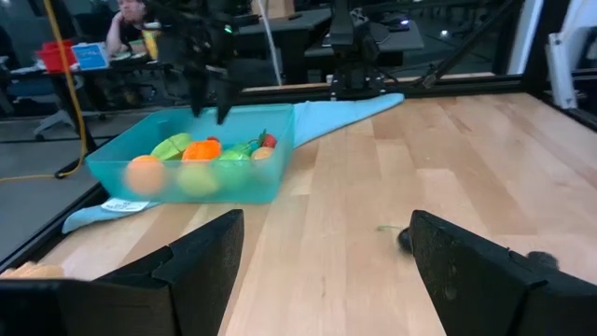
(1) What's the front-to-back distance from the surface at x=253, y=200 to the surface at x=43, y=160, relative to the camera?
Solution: Looks like 228.3 centimetres.
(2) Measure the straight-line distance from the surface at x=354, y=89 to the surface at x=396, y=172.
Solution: approx 32.1 centimetres
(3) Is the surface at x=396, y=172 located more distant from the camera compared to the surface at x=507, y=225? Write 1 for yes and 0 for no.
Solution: 1
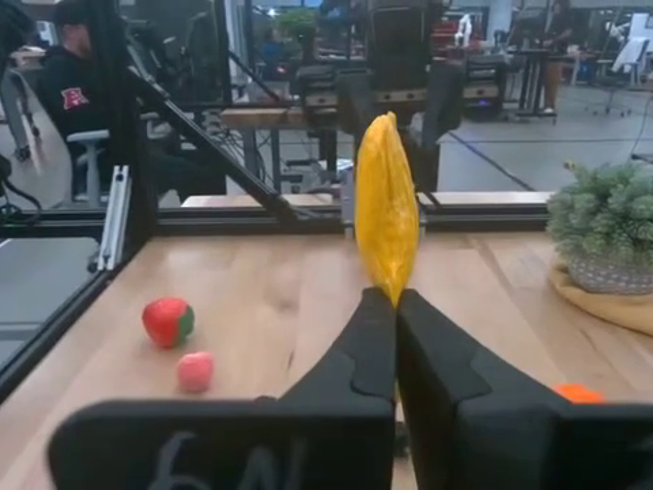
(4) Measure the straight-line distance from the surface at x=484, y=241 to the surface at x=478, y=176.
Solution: approx 322.5 centimetres
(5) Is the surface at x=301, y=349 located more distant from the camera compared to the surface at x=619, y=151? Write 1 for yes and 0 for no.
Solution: 0
